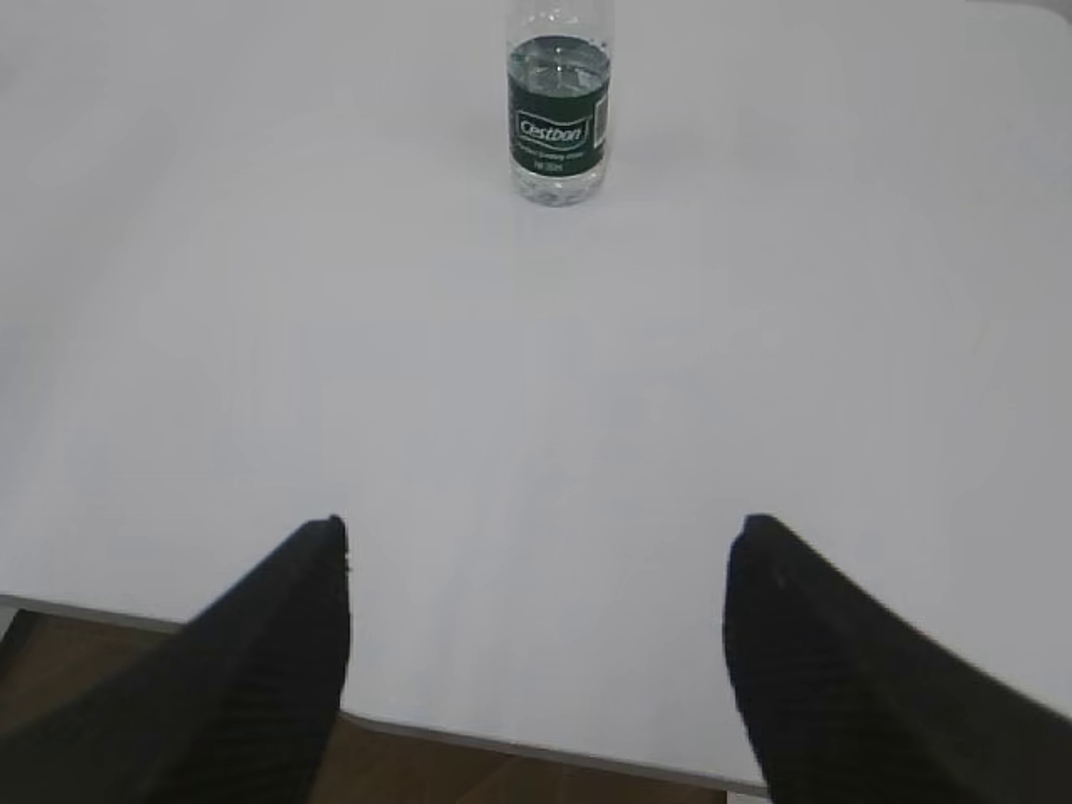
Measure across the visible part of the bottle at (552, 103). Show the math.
Physical span ≈ 5.7 cm
Endpoints: (508, 103), (608, 103)
Span in the image = 608 − 508 = 100 px
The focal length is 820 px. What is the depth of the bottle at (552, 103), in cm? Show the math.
Distance = focal length × physical span / span in the image = 820 × 5.7 / 100 = 46.7 cm
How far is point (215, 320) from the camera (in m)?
0.45
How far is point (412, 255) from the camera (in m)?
0.48
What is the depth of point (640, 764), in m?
0.32
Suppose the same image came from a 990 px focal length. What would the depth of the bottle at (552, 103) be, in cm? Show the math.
Distance = focal length × physical span / span in the image = 990 × 5.7 / 100 = 56.4 cm
